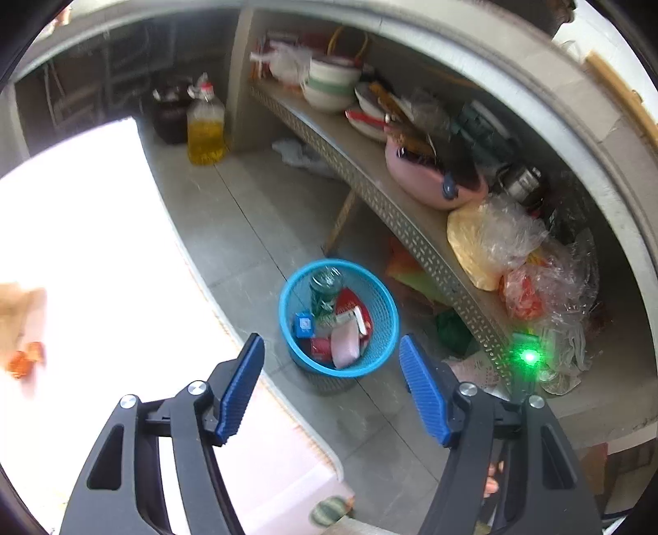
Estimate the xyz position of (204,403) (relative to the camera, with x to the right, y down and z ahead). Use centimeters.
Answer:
(-4.2, 4.3, 7.0)

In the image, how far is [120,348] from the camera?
0.14 meters

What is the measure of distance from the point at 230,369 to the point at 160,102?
1205 mm

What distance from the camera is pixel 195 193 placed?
0.82 m

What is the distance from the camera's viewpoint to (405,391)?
2.204ft

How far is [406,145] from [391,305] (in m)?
0.34

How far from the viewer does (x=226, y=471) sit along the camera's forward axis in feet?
0.40

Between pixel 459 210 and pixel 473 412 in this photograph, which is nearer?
pixel 473 412

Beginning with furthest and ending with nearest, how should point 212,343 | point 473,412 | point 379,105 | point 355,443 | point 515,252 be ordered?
point 355,443
point 379,105
point 515,252
point 212,343
point 473,412

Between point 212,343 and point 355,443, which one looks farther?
point 355,443

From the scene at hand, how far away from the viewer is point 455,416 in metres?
0.07

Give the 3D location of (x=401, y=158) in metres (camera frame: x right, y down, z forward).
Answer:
(0.121, -0.197, 0.379)

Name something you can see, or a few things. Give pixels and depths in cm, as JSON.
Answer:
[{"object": "yellow oil jug", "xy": [205, 127], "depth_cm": 78.4}, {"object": "blue plastic basket", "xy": [385, 305], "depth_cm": 57.2}, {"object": "perforated metal shelf", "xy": [370, 184], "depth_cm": 52.3}]

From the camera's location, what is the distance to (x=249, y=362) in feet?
0.32

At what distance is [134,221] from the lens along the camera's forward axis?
19.3 cm

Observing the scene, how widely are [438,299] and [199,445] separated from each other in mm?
750

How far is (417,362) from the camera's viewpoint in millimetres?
96

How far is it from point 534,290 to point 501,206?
18.3 centimetres
